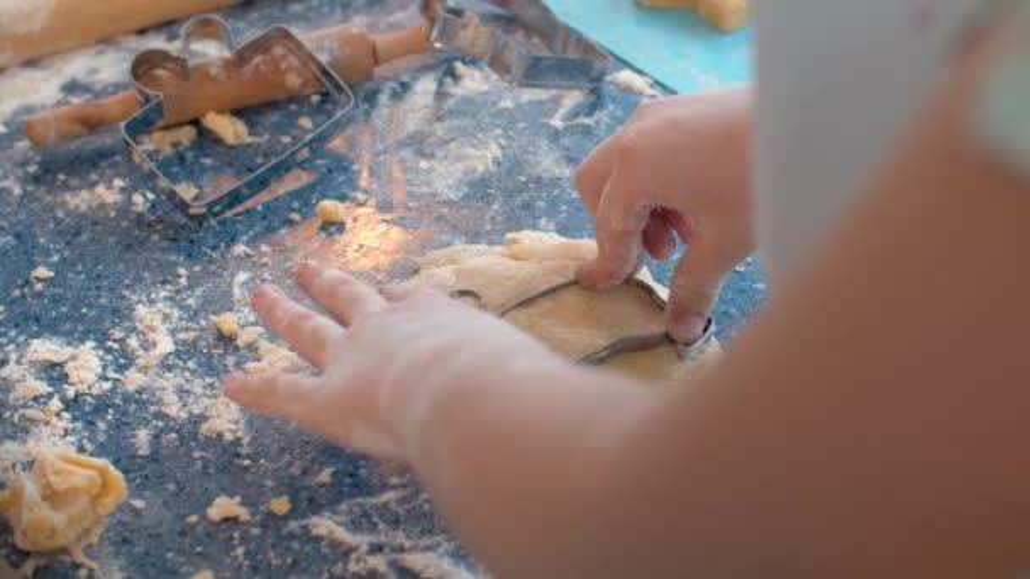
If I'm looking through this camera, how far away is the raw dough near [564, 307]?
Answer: 628mm
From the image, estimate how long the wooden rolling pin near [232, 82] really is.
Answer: 189mm
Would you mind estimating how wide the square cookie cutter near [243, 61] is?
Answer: 86mm
